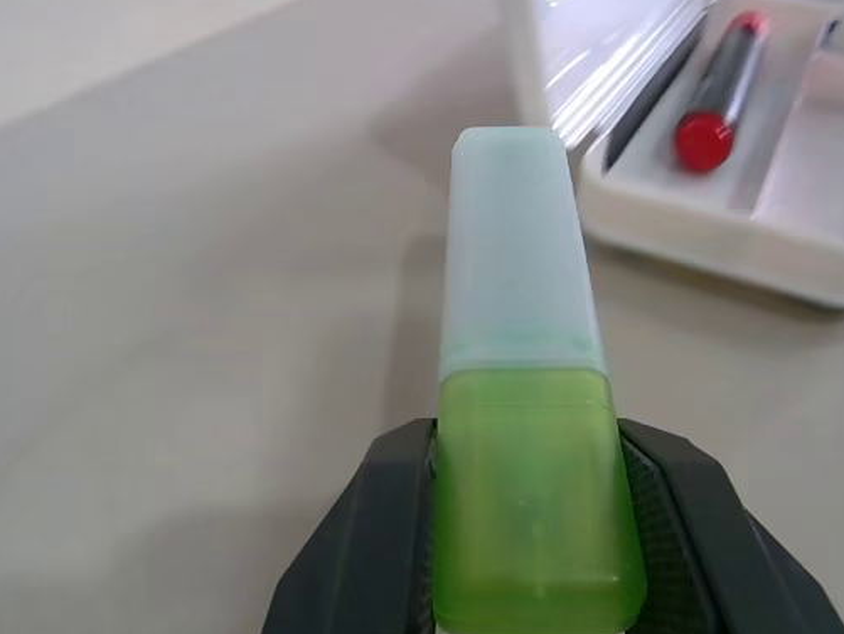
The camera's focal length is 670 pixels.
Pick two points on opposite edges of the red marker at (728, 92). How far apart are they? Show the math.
Real span: about 1.8 cm
Edge pixels: (701, 79), (747, 102)
Span in pixels = sqrt((747 - 701)^2 + (102 - 79)^2) = 51 px
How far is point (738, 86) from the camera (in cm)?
22.4
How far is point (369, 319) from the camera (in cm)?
15.6
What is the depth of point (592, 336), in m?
0.11
